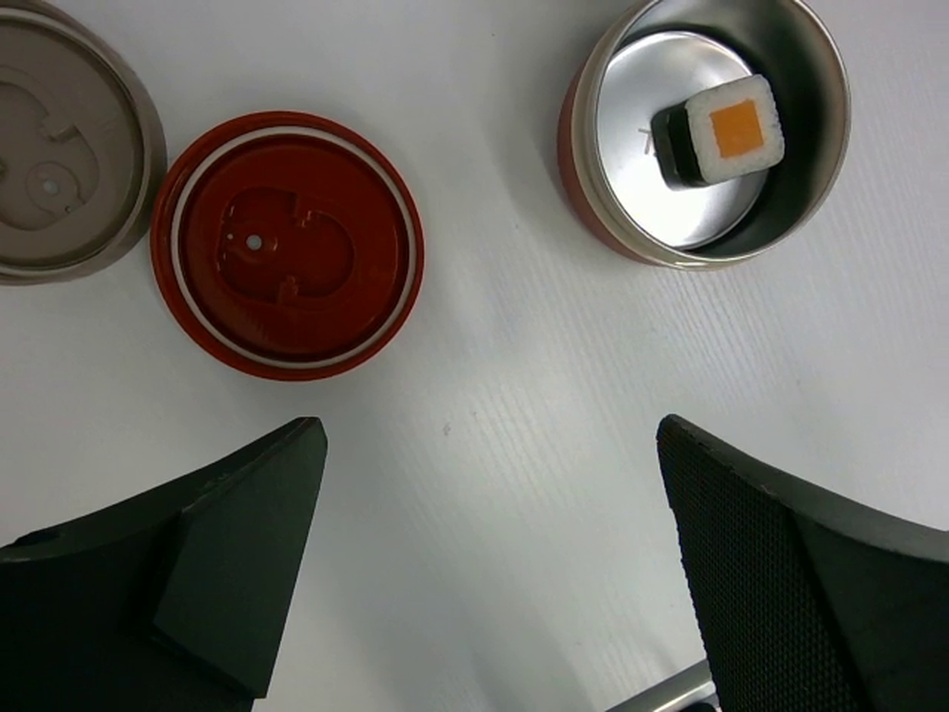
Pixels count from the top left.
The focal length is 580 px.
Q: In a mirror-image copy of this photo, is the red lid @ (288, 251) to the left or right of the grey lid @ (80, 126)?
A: left
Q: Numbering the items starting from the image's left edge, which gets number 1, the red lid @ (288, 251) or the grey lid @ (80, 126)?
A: the grey lid
